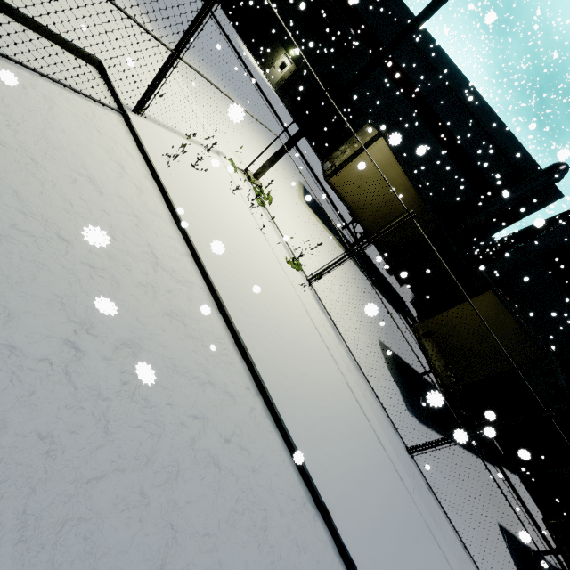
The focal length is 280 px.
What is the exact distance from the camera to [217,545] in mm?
2643

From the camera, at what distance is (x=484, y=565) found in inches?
280

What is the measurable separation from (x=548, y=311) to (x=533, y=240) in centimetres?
463

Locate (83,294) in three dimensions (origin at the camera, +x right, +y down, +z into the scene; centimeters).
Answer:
(-206, 10, 291)

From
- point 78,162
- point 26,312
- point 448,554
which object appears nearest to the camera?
point 26,312

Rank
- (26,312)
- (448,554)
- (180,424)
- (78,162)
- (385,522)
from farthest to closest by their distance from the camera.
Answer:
(448,554) > (385,522) > (78,162) > (180,424) > (26,312)

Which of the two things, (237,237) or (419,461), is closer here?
(237,237)

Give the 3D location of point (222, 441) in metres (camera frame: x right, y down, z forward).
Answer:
(-0.72, 1.78, 3.25)

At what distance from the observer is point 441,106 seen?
20609 millimetres

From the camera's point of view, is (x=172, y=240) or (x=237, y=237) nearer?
(x=172, y=240)

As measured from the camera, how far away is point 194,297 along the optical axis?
4.12 metres

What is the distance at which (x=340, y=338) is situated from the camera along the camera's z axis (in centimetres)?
754

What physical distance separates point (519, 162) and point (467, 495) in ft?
65.3

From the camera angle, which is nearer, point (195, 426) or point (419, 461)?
point (195, 426)

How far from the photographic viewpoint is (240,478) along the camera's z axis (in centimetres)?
317

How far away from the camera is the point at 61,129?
3861mm

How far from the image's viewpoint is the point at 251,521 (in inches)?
119

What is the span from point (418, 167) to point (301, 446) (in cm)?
2299

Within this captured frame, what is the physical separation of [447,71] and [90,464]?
2753 cm

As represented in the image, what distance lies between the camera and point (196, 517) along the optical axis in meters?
2.63

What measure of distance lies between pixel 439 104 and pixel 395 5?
837 cm

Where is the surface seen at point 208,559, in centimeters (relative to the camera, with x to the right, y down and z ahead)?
(-67, 243, 253)

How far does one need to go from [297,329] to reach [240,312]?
1.58 meters
